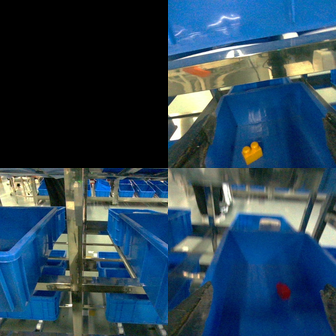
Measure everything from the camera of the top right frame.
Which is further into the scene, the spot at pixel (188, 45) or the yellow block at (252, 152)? That would be the yellow block at (252, 152).
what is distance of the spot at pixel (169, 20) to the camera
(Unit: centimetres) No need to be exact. Roughly 18 cm from the viewpoint.
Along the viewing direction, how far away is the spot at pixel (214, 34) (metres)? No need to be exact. The depth is 0.19 m.
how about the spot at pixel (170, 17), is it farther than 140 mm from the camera yes
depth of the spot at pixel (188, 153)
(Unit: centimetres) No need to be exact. Close to 7 cm.
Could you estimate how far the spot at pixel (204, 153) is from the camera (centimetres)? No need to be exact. Roughly 8 cm from the viewpoint.
